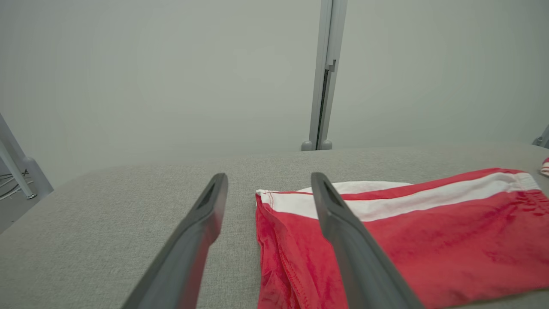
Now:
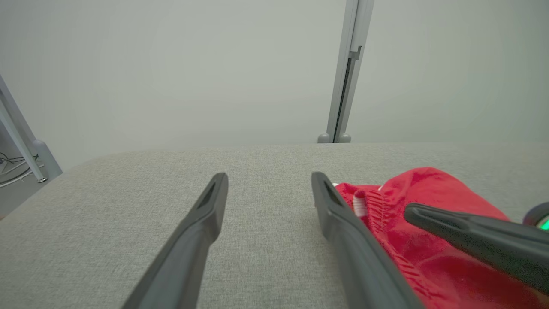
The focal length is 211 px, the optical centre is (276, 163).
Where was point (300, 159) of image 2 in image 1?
[278, 166]
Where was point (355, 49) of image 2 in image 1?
[330, 63]
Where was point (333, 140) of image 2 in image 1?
[316, 146]
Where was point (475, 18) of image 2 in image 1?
[439, 30]
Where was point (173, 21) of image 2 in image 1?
[159, 41]
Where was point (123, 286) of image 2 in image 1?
[119, 284]
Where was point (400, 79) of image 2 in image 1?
[374, 88]
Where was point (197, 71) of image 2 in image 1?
[183, 86]
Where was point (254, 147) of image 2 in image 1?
[237, 158]
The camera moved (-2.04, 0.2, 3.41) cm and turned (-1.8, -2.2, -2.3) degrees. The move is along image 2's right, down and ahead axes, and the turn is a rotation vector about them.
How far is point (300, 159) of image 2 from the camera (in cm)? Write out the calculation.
In image 1: (278, 166)
Lens distortion: small
Corrected for the turn = (278, 166) rotated by (1.8, 2.2, 2.3) degrees = (286, 160)
Disparity in x = 286 - 300 = -14 px
Pixels from centre = 286 - 276 = 10 px
Depth = (focal length * move right - pixels from centre * move ahead) / disparity = (211 * (-2.04) - 10 * 3.41) / (-14) = (-430.44 - 34.1) / (-14) = -464.54 / (-14) = 33.2 cm
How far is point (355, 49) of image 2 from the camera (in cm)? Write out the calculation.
In image 1: (330, 63)
Lens distortion: small
Corrected for the turn = (330, 63) rotated by (1.8, 2.2, 2.3) degrees = (344, 56)
Disparity in x = 344 - 355 = -11 px
Pixels from centre = 344 - 276 = 68 px
Depth = (focal length * move right - pixels from centre * move ahead) / disparity = (211 * (-2.04) - 68 * 3.41) / (-11) = (-430.44 - 231.88) / (-11) = -662.32 / (-11) = 60.2 cm
